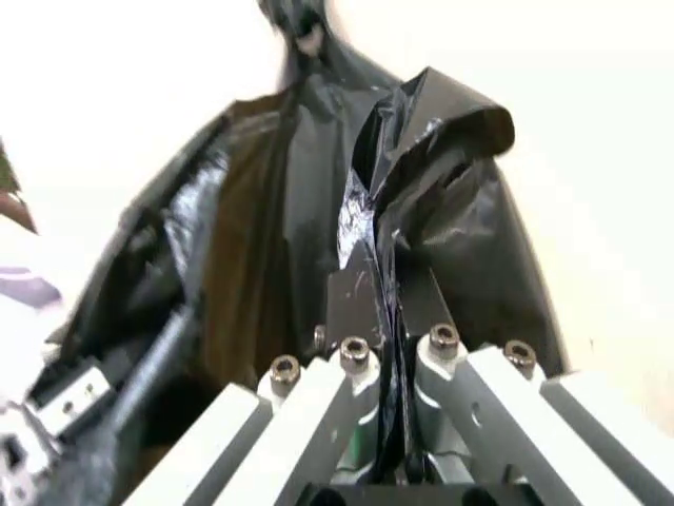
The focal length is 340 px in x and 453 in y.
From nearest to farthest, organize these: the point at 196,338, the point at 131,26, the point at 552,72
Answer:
the point at 196,338, the point at 552,72, the point at 131,26

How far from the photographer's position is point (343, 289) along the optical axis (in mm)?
108

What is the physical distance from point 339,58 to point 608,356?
364 millimetres

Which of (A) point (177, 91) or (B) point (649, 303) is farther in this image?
(A) point (177, 91)

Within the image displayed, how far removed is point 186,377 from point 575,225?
36.2 cm

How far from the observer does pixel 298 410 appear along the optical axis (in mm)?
69

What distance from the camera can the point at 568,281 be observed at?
13.60 inches

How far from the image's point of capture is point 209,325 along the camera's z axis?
210 mm

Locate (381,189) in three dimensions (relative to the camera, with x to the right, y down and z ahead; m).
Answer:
(0.017, -0.016, 0.115)

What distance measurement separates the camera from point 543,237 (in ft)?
1.123

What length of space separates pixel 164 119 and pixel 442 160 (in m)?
0.432

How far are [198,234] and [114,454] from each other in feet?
0.319

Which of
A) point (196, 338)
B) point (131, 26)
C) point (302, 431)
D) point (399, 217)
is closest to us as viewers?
point (302, 431)

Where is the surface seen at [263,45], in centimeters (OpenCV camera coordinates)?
(-7.7, -17.7, 38.6)

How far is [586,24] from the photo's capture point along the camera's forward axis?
0.965 feet

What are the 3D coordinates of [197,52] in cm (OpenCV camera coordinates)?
(-16.2, -18.3, 41.0)

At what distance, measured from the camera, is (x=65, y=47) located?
1.503 feet

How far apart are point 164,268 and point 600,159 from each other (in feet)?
1.246

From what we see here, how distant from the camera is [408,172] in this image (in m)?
0.113

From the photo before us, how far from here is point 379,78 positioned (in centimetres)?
34.1

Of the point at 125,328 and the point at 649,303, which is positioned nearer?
the point at 125,328

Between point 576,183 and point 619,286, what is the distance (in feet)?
0.298
